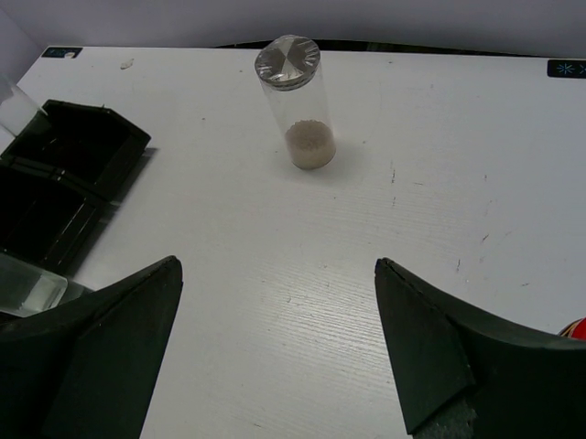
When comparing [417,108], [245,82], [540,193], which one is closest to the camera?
[540,193]

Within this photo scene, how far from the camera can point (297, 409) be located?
350 millimetres

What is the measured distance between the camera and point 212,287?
43.4 centimetres

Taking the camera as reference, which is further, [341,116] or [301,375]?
[341,116]

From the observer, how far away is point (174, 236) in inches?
19.02

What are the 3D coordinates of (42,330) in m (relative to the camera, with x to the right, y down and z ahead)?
(-0.051, 0.022, 0.072)

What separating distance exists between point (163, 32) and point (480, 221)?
26.22 inches

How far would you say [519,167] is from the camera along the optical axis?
416mm

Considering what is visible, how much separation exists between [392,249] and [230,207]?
218 millimetres

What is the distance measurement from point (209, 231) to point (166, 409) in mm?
212

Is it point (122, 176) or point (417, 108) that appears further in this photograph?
point (122, 176)

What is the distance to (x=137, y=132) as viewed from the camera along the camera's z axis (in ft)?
1.76

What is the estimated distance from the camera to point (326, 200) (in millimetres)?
454

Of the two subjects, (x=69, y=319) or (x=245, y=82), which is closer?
(x=69, y=319)

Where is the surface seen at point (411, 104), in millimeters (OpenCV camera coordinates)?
(164, -167, 495)

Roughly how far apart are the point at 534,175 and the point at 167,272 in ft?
1.42

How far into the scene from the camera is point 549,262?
0.36m

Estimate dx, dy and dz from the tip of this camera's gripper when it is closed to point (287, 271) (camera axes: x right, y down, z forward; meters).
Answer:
(-0.001, 0.038, 0.272)

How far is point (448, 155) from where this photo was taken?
1.458ft

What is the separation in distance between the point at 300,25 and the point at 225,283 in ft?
1.51

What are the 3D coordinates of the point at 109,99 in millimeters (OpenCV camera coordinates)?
(-343, -235, 663)

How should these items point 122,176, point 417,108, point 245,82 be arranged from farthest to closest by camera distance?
point 245,82, point 122,176, point 417,108

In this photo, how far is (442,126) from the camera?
0.47 metres

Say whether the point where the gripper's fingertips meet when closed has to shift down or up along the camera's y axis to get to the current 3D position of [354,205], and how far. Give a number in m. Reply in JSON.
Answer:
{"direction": "up", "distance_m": 0.041}

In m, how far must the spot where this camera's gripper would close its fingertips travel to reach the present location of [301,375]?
0.26

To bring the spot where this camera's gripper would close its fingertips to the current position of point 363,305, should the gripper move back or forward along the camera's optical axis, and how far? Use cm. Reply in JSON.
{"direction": "forward", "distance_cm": 23.4}

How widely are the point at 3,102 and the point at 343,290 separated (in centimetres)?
48.3
